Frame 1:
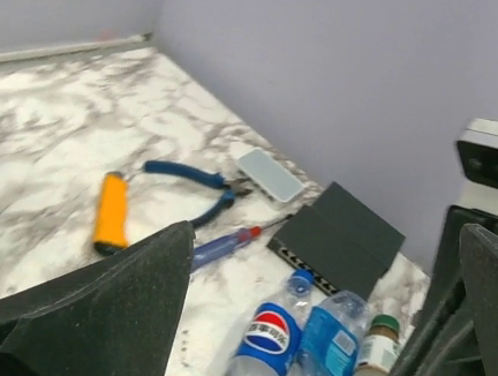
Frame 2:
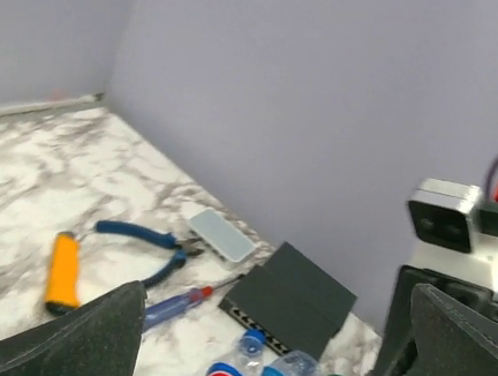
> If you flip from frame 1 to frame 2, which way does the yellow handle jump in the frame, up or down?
Down
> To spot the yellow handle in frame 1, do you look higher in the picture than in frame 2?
Yes
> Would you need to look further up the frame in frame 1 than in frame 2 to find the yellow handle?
Yes
